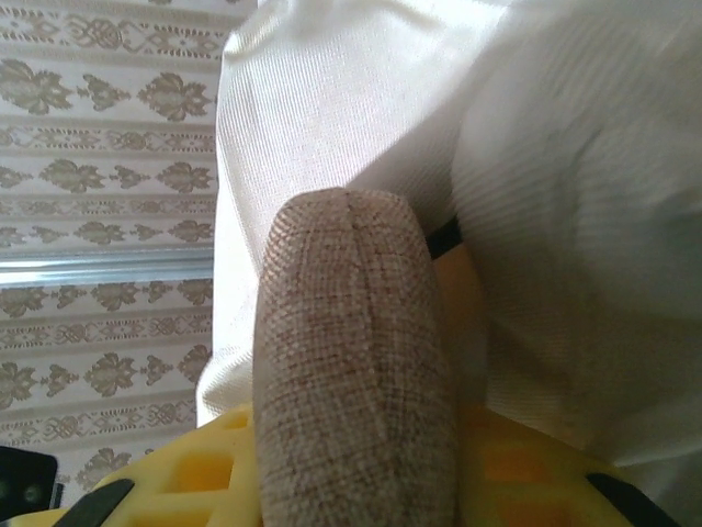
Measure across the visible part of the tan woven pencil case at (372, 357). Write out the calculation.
Actual size ≈ 2.7 cm
Endpoints: (253, 357), (444, 357)
Size in pixels = 444 − 253 = 191 px
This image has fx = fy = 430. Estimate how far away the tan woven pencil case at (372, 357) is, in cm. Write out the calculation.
Depth = focal length × actual size / size in pixels = 430 × 2.7 / 191 = 6.1 cm
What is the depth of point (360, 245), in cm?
6.2
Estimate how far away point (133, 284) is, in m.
0.728
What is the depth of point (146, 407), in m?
0.654
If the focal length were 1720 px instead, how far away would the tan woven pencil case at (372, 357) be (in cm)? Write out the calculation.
Depth = focal length × actual size / size in pixels = 1720 × 2.7 / 191 = 24.3 cm
